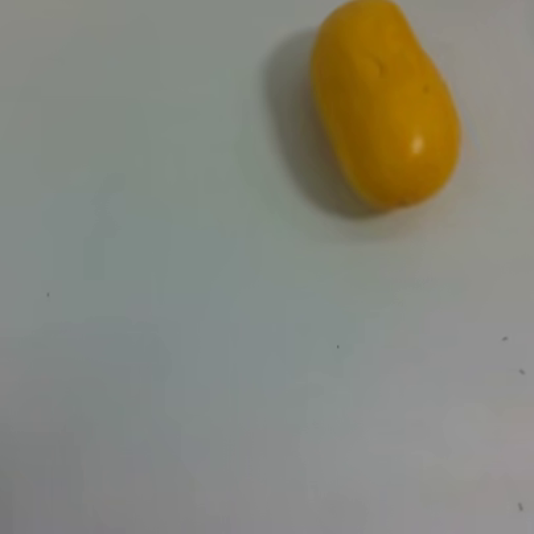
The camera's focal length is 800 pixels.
### How far is the mango @ (390,120) beyond where the jaws currently end, along the gripper axis? In centimeters, please. Tell me briefly.
About 24.4cm.

### Gripper aimed at the mango @ (390,120), within 5cm?
nope

